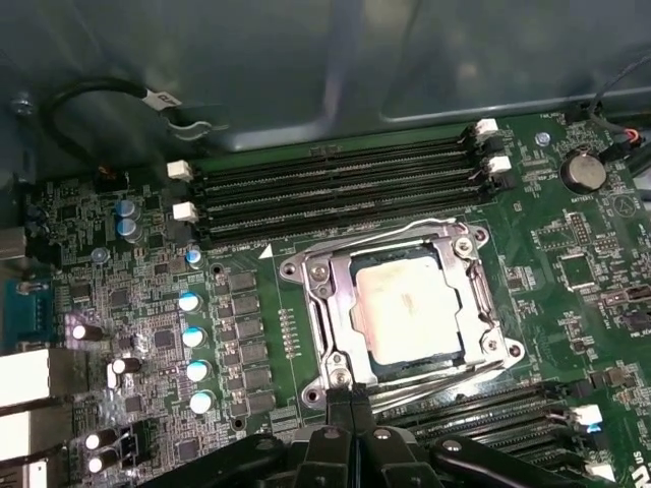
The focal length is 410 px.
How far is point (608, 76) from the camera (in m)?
0.203
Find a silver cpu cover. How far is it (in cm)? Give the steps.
Position in the image: (399, 299)
Opposite edges: (313, 335), (491, 295)
Span in pixels = √((491 - 313)² + (335 - 295)²) = 182 px
Real span ≈ 8.3 cm
Depth = focal length × real span / span in pixels = 410 × 8.3 / 182 = 18.7 cm
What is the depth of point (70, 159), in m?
0.171
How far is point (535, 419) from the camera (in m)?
0.172
